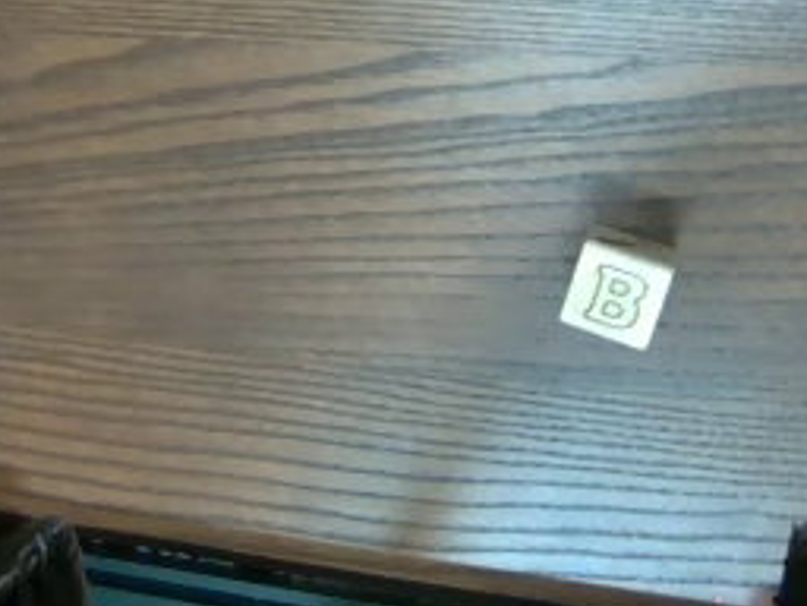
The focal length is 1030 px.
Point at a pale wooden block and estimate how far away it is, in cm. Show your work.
Pixel: (619, 282)
Edges: (603, 334), (635, 239)
Span in the image = √((635 - 603)² + (334 - 239)²) = 100 px
Physical span ≈ 3.3 cm
Depth = focal length × physical span / span in the image = 1030 × 3.3 / 100 = 34.0 cm
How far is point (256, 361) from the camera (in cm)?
40.1
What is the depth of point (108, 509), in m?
0.429
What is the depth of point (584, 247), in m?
0.331
